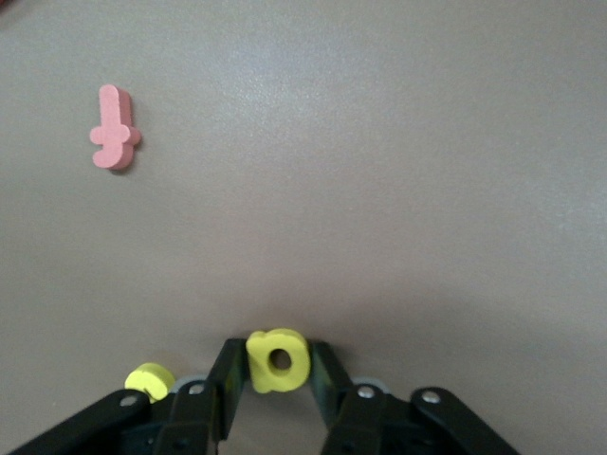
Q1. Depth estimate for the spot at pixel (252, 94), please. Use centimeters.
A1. 15 centimeters

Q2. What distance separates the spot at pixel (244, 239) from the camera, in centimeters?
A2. 15 centimeters

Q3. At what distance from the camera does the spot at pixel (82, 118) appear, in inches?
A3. 6 inches

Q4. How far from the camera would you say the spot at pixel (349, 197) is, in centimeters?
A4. 15 centimeters

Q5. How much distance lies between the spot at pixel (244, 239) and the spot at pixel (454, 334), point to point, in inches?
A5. 4 inches

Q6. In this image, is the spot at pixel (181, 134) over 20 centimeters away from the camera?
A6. no

